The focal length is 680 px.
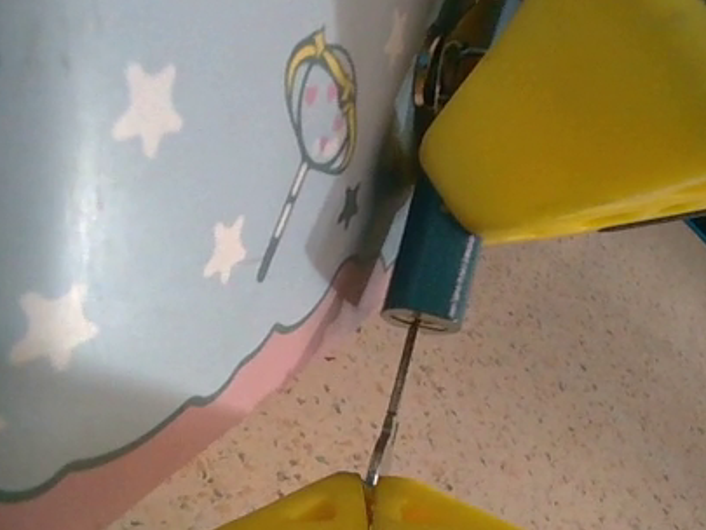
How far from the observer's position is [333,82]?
69mm

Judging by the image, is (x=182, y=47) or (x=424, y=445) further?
(x=424, y=445)

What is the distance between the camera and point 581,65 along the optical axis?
3.08 inches

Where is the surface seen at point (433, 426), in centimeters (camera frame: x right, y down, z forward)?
(2.7, 5.3, 22.4)

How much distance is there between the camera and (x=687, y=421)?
0.34m

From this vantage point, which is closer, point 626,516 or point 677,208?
point 677,208

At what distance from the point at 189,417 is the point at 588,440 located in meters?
0.24

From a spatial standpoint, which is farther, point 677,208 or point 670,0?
point 677,208

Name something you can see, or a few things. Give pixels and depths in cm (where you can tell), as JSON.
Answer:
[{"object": "key", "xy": [396, 393]}, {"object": "padlock", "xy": [431, 269], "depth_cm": 8.7}, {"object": "tin", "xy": [65, 112], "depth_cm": 4.3}]

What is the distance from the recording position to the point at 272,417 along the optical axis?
18.8 centimetres

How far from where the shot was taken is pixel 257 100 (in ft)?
0.19

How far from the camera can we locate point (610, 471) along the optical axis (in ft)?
0.88

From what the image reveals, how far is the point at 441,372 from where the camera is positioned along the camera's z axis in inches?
9.70

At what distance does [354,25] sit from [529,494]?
20.1 centimetres

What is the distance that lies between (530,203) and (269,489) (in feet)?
0.39

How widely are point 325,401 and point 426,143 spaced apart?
0.13 metres

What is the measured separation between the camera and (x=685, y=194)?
0.08m

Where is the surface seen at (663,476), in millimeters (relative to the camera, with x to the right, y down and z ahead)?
(135, 92, 291)
